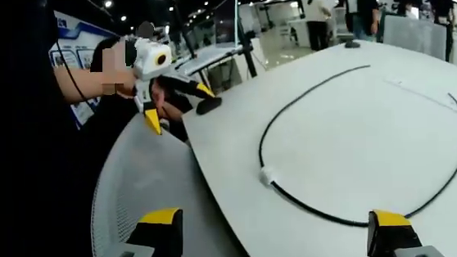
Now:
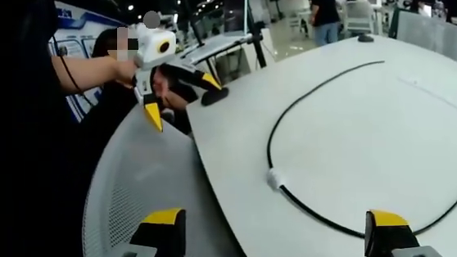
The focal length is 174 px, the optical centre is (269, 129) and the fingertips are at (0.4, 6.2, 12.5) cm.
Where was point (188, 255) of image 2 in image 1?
[186, 254]
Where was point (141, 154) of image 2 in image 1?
[143, 159]
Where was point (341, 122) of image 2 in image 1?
[329, 123]
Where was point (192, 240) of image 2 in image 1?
[190, 239]
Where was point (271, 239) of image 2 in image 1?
[265, 231]
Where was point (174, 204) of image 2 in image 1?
[174, 205]
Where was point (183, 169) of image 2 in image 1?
[182, 174]
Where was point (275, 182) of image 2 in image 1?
[266, 179]
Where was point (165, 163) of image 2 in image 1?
[165, 168]
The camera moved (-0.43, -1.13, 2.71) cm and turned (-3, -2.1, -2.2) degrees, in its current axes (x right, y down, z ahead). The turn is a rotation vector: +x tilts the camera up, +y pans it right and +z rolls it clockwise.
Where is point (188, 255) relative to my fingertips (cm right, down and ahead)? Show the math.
Same point in image 1: (186, 254)
Lens distortion: too large to triangulate
Depth by eye ≈ 16.2 cm
Right of the camera ≈ -10.4 cm
Down from the camera ≈ 16.4 cm
Offset = (right, down, depth) − fingertips = (-10.4, 16.4, 16.2) − (0.4, 6.2, 12.5) = (-10.8, 10.2, 3.7) cm
Is that point where the fingertips would close? no
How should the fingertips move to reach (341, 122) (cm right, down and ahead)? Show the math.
Same point in image 1: (329, 123)
Lens distortion: small
With the camera's turn undone = (329, 123) rotated by (3, 2.1, 2.2) degrees = (337, 116)
Parallax in y = 116 − 122 = -6 px, too small to triangulate
Depth by eye ≈ 33.1 cm
Right of the camera ≈ 14.7 cm
Down from the camera ≈ -1.4 cm
Offset = (right, down, depth) − fingertips = (14.7, -1.4, 33.1) − (0.4, 6.2, 12.5) = (14.3, -7.6, 20.6) cm
Is that point where the fingertips would close? no
